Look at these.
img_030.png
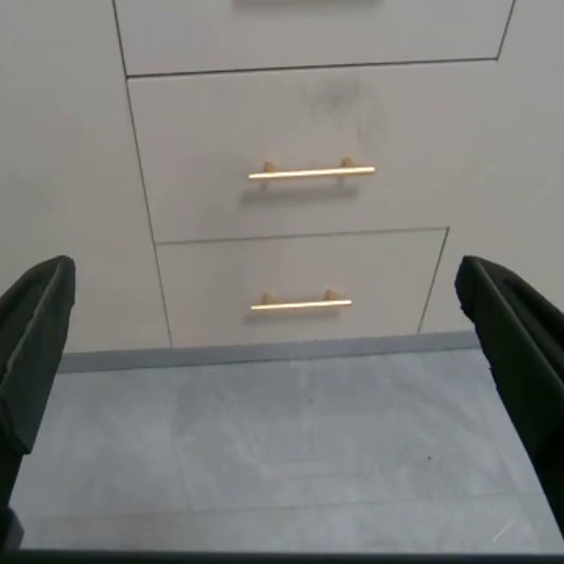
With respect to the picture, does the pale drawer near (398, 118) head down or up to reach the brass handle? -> Down.
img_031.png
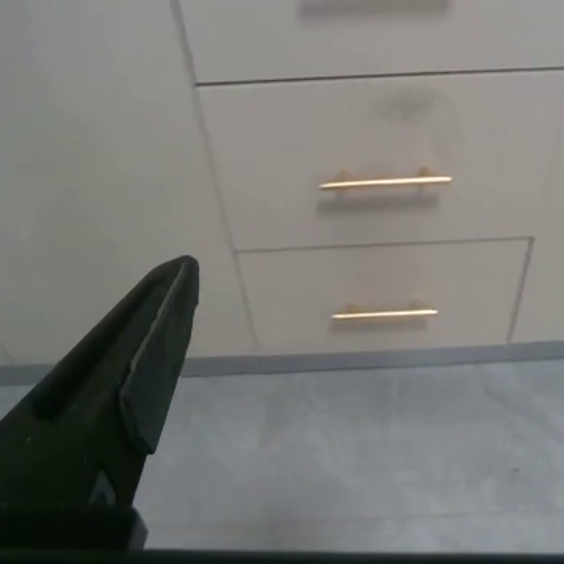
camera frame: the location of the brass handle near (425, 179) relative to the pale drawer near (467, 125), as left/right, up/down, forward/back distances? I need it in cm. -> Left by 4.3 cm, down by 5.4 cm and forward by 3.6 cm.
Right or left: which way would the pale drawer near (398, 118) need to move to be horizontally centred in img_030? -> Left.
